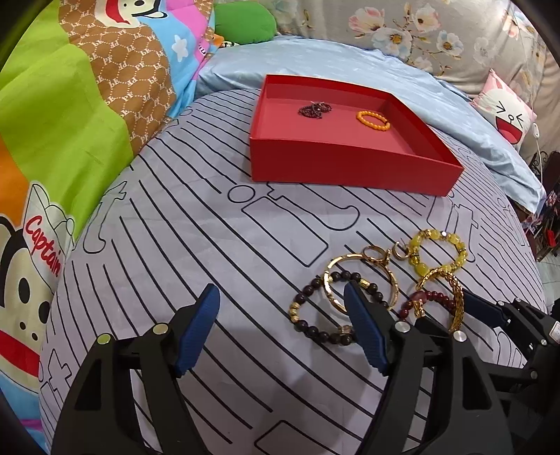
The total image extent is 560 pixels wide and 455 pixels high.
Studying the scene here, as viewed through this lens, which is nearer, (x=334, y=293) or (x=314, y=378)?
(x=314, y=378)

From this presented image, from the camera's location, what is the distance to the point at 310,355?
0.120 m

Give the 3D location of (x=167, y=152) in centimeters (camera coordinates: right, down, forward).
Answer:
(-14.1, -9.4, 23.2)

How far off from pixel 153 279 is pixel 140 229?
5.3 centimetres

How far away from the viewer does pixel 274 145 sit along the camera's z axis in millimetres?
168

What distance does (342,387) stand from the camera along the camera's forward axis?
0.106 m

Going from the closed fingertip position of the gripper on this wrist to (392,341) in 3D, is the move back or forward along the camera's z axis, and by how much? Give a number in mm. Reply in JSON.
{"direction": "back", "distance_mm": 64}

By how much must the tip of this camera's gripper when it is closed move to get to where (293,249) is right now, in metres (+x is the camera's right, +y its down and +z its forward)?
(0.011, -0.018, 0.034)

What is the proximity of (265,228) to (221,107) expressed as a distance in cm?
26.2

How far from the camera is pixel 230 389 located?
0.103 metres

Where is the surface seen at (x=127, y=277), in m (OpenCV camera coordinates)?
(-0.121, 0.040, 0.137)

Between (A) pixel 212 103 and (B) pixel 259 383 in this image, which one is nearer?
(B) pixel 259 383

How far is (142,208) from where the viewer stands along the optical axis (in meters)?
0.178

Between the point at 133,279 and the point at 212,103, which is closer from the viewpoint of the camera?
the point at 133,279

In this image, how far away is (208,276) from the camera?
0.147 m

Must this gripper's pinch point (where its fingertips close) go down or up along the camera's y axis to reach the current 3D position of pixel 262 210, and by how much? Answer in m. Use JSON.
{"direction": "up", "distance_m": 0.050}

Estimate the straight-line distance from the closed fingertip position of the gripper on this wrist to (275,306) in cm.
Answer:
2.0

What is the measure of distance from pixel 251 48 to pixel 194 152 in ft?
2.139

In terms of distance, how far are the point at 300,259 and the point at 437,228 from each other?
0.511ft

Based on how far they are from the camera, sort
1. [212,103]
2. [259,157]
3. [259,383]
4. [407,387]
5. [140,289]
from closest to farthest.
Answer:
[407,387] < [259,383] < [140,289] < [259,157] < [212,103]

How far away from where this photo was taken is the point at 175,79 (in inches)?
11.26

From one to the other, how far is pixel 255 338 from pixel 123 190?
0.204 meters

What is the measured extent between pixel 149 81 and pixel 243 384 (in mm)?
374

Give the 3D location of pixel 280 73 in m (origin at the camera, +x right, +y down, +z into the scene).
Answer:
(0.001, -0.308, 0.351)

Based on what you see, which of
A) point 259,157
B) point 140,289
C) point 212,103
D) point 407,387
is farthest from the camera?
point 212,103

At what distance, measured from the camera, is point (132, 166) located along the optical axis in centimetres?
21.5

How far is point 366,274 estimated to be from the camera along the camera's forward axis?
15.5cm
